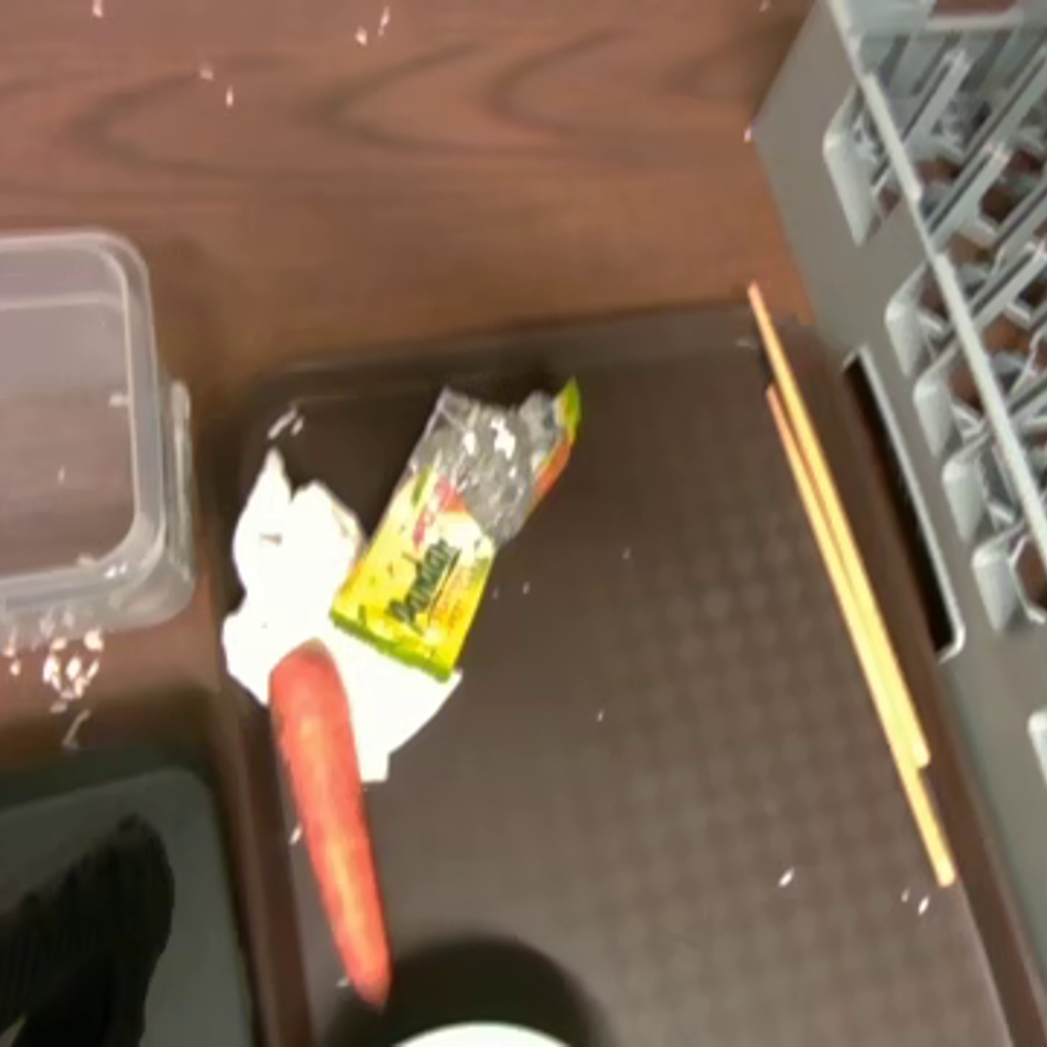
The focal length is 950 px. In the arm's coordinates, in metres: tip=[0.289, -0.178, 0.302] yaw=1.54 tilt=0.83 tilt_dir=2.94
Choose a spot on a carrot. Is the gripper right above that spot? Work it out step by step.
Carrot: pixel (309, 708)
Spot straight below the gripper: (470, 868)
Offset right in the picture ≈ -0.066 m
Offset up in the picture ≈ 0.057 m
Picture right, in the arm's axes = (cos(yaw), sin(yaw)) = (cos(1.54), sin(1.54)) = (0.031, 1.000)
Picture up, in the arm's axes = (-sin(yaw), cos(yaw)) = (-1.000, 0.031)
Move = offset right * picture right + offset up * picture up = -0.066 * (0.031, 1.000) + 0.057 * (-1.000, 0.031) = (-0.059, -0.064) m
Goal = tip + move = (0.289, -0.178) + (-0.059, -0.064) = (0.230, -0.242) m
Length of the move = sqrt((-0.059)^2 + (-0.064)^2) = 0.087 m
Lined up (within 0.02 m)? 0.087 >= 0.02, so no
